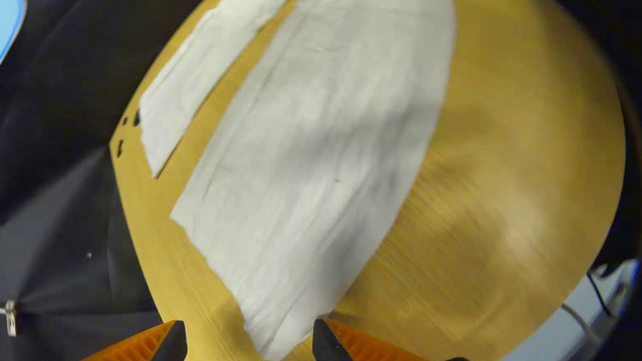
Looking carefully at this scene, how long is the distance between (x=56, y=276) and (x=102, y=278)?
5.11 inches

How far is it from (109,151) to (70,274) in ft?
1.25

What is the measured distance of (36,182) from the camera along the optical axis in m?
0.35

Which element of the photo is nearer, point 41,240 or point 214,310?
point 214,310

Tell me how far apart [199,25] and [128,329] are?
803mm

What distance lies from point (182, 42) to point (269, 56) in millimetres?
311

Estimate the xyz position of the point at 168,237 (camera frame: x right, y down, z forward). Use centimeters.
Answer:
(-18.2, 7.8, 27.5)

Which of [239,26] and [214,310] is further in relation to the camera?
[239,26]

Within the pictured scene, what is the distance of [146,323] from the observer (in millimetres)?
481

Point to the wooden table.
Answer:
(513, 177)

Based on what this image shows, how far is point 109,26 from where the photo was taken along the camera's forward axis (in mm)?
322

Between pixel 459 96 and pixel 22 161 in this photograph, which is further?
pixel 22 161

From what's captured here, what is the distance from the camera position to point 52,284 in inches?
13.14

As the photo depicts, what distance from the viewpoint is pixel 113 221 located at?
52.3 centimetres

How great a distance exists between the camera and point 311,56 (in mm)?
225

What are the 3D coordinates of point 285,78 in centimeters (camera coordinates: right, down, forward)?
(-2.8, -11.0, 23.5)

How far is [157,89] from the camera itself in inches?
15.48

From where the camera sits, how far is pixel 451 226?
0.441 feet
